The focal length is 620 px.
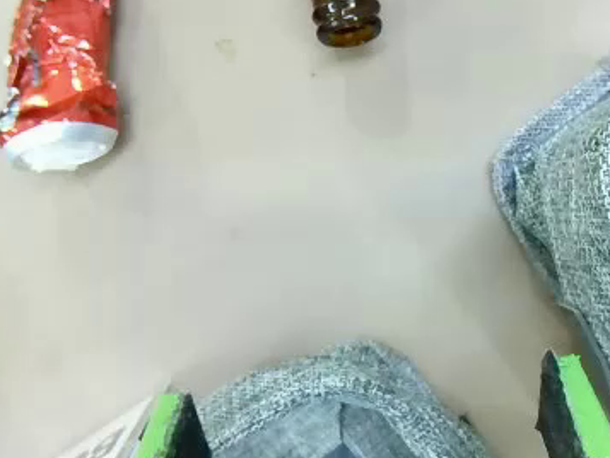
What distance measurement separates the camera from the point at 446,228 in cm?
24.6

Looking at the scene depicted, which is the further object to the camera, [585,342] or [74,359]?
[74,359]

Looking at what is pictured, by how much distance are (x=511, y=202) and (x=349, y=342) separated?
87 mm

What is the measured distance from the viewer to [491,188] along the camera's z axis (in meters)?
0.244

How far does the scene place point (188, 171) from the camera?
10.74 inches

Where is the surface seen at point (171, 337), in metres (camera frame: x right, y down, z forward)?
(-0.059, 0.048, 0.268)

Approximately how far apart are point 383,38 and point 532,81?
0.066 metres

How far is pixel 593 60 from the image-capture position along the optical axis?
23.8 cm

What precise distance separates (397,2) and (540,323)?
15.0cm

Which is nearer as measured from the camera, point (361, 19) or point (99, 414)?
point (361, 19)

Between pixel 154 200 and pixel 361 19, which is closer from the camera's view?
pixel 361 19

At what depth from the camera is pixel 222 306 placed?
0.264 m

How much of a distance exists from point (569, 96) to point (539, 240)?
0.064 meters

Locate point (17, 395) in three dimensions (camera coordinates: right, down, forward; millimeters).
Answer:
(-146, 84, 285)

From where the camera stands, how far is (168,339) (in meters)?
0.269

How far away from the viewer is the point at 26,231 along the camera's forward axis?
290mm

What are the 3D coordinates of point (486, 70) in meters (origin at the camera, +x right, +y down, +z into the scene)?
(0.076, -0.067, 0.248)

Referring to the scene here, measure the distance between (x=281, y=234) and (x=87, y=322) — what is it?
0.336 feet

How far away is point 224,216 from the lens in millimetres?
267

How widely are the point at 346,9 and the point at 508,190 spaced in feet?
0.315

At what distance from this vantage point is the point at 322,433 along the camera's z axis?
0.240 m
